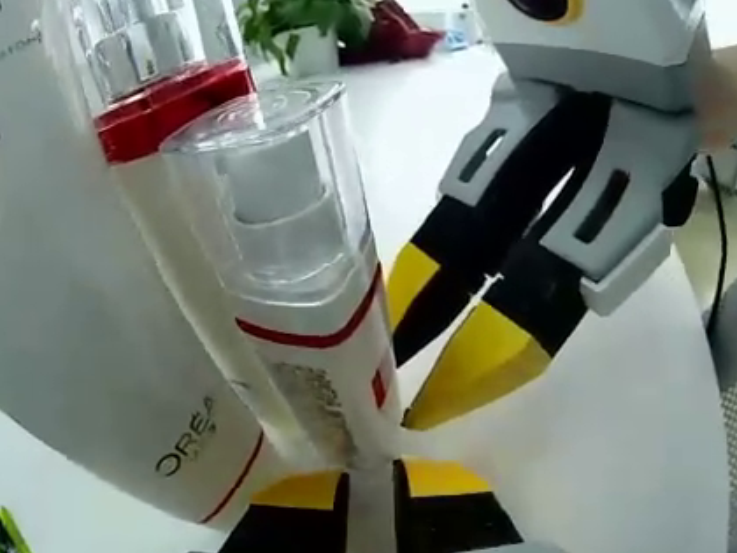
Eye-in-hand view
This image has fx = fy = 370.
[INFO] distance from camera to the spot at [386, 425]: 10 centimetres
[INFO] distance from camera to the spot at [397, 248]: 23 centimetres
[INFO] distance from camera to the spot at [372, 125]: 43 centimetres
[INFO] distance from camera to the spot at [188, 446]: 8 centimetres
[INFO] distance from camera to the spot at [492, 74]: 63 centimetres
